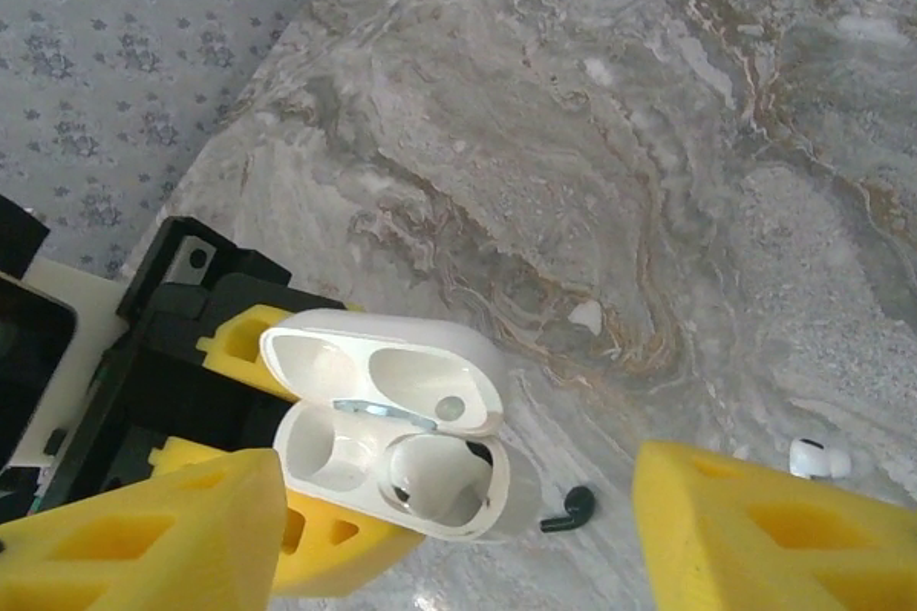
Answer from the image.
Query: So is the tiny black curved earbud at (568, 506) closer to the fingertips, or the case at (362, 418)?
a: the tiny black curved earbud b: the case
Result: b: the case
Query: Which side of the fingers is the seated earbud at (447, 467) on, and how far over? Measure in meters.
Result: Left by 0.002 m.
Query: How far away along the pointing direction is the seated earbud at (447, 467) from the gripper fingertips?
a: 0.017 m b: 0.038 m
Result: a: 0.017 m
